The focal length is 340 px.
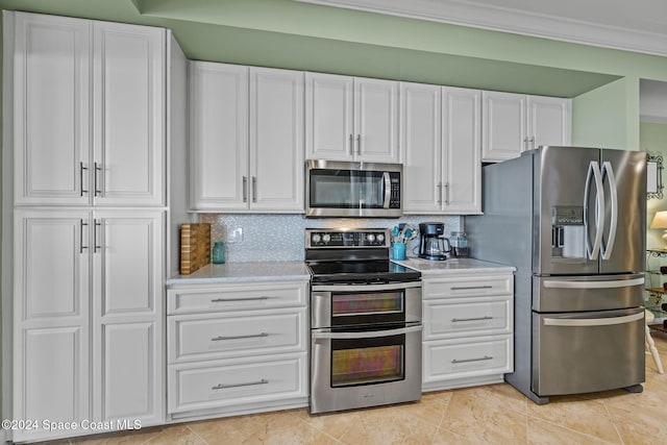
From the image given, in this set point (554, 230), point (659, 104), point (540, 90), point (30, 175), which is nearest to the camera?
point (30, 175)

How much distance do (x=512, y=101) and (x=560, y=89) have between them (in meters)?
0.38

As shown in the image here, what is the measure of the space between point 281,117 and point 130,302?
155 cm

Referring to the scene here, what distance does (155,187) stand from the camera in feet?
6.37

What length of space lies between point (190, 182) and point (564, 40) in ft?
9.31

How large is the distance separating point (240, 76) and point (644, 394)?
3635 millimetres

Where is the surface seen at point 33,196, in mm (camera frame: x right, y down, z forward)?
(-1595, -139, 1792)

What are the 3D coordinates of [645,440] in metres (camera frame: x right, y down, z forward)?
(1.75, 1.22, 1.89)

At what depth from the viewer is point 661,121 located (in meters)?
3.79

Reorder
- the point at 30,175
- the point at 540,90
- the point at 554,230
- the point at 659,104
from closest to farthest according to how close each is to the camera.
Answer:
the point at 30,175 < the point at 554,230 < the point at 540,90 < the point at 659,104

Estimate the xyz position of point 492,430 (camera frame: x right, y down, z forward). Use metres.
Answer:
(0.94, 1.23, 1.98)

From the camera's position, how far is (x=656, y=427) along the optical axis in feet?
6.56

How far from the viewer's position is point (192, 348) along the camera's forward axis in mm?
1987

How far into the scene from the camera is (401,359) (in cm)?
219

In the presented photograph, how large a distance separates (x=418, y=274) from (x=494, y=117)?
1.58 m

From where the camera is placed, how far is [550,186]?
2188 millimetres

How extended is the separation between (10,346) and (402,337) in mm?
2194

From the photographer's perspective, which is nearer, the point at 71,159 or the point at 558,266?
the point at 71,159

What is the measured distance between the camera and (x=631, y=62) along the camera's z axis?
8.50 ft

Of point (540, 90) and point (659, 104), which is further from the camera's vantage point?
point (659, 104)

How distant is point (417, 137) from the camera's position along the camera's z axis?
2.69 metres

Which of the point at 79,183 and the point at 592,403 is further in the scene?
the point at 592,403

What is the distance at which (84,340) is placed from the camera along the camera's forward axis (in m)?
1.85
